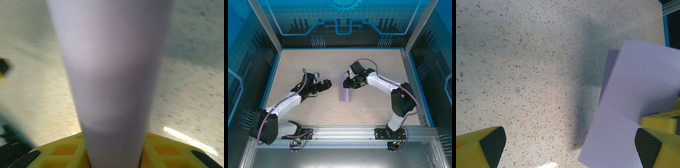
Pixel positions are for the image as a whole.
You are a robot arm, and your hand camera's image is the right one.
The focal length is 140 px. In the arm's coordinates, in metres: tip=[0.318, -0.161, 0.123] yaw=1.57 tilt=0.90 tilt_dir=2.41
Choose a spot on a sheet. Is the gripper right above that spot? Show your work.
Sheet: pixel (638, 101)
Going straight down, the gripper lands at: (515, 119)
Gap right in the picture ≈ 0.120 m
Gap up in the picture ≈ 0.023 m
Picture right, in the arm's axes = (cos(yaw), sin(yaw)) = (cos(1.57), sin(1.57)) = (0.001, 1.000)
Picture up, in the arm's axes = (-sin(yaw), cos(yaw)) = (-1.000, 0.001)
Move = gap right × picture right + gap up × picture up = 0.120 × (0.001, 1.000) + 0.023 × (-1.000, 0.001) = (-0.023, 0.120) m
Target = tip + move = (0.318, -0.161) + (-0.023, 0.120) = (0.295, -0.041) m
Length of the move = √((-0.023)² + 0.120²) = 0.122 m
Lined up (within 0.02 m)? 0.122 ≥ 0.02, so no
